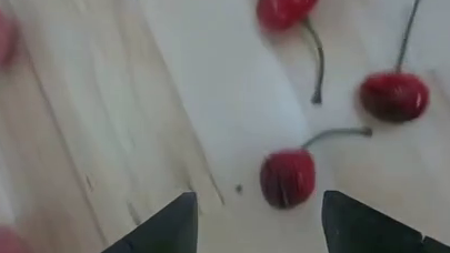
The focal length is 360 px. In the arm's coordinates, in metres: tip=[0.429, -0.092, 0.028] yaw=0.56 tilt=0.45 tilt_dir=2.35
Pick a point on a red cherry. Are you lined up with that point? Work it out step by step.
Red cherry: at (288, 164)
Going straight down, the gripper lands at: (262, 197)
Error right in the image ≈ 0.009 m
Error up in the image ≈ 0.012 m
Image right, in the arm's axes = (cos(yaw), sin(yaw)) = (cos(0.56), sin(0.56)) = (0.847, 0.531)
Image up, in the arm's axes = (-sin(yaw), cos(yaw)) = (-0.531, 0.847)
Move = error right · image right + error up · image up = 0.009 · (0.847, 0.531) + 0.012 · (-0.531, 0.847) = (0.001, 0.015) m
New position = tip + move = (0.429, -0.092) + (0.001, 0.015) = (0.430, -0.077) m
Length of the move = √(0.001² + 0.015²) = 0.015 m
Lined up (within 0.02 m)? 0.015 < 0.02, so yes
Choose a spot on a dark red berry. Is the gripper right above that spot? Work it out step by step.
Dark red berry: at (395, 92)
Going straight down, the gripper lands at: (262, 197)
Error right in the image ≈ 0.048 m
Error up in the image ≈ 0.039 m
Image right, in the arm's axes = (cos(yaw), sin(yaw)) = (cos(0.56), sin(0.56)) = (0.847, 0.531)
Image up, in the arm's axes = (-sin(yaw), cos(yaw)) = (-0.531, 0.847)
Move = error right · image right + error up · image up = 0.048 · (0.847, 0.531) + 0.039 · (-0.531, 0.847) = (0.020, 0.059) m
New position = tip + move = (0.429, -0.092) + (0.020, 0.059) = (0.449, -0.033) m
Length of the move = √(0.020² + 0.059²) = 0.062 m
Lined up (within 0.02 m)? 0.062 ≥ 0.02, so no
